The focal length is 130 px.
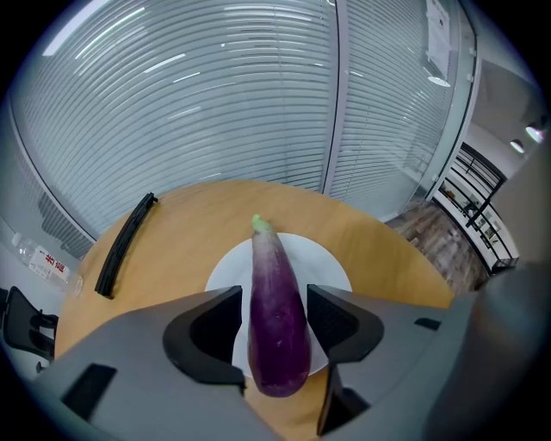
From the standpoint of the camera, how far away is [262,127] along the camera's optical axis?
0.31 meters

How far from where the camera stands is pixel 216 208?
23.2 cm

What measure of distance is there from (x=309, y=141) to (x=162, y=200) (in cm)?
46.8

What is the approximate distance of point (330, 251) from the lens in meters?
0.16

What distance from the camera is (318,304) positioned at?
0.07m

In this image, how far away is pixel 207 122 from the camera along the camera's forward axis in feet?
0.84

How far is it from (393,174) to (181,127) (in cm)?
101.5

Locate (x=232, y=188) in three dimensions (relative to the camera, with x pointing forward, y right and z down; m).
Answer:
(0.272, -0.098, -0.074)

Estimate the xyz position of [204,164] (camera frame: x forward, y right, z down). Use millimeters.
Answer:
(329, -208, -164)

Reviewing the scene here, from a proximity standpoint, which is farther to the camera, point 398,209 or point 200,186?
point 398,209

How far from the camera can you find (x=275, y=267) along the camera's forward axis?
99 mm

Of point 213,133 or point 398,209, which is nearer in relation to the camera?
point 213,133

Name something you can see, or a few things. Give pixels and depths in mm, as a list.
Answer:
- eggplant (277, 323): 71 mm

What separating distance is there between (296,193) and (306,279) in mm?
158

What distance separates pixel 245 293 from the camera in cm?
13.6

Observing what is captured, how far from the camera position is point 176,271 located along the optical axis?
15.4 centimetres

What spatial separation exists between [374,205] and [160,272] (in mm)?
1101

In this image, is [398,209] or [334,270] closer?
[334,270]
